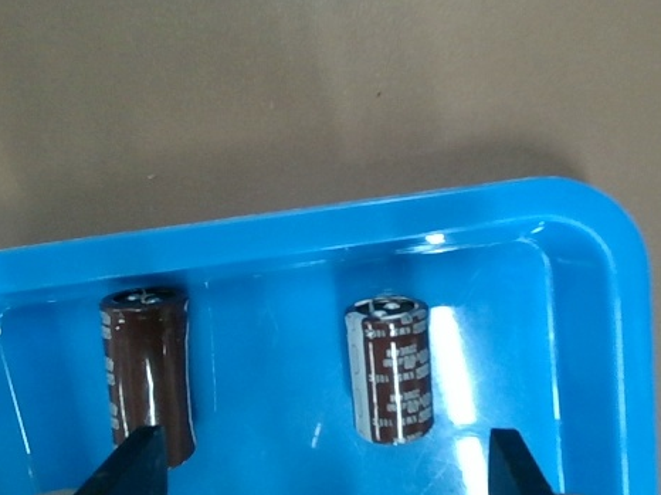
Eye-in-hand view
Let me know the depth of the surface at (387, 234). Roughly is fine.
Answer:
7 inches, roughly.
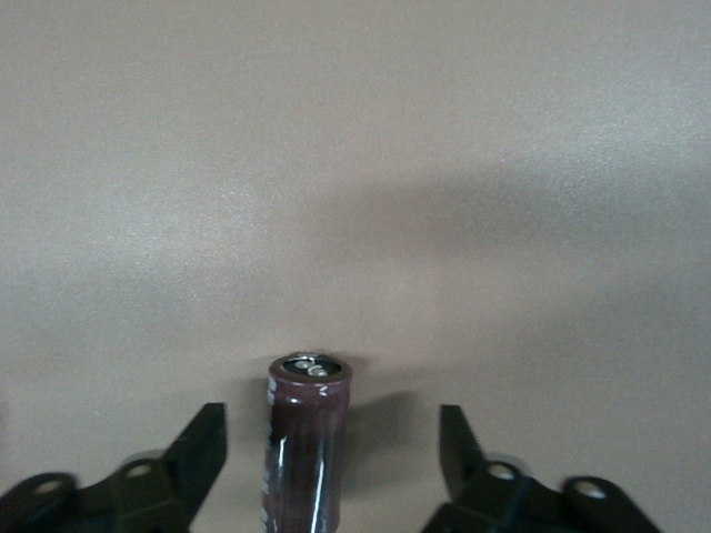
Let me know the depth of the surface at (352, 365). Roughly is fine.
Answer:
7 inches, roughly.
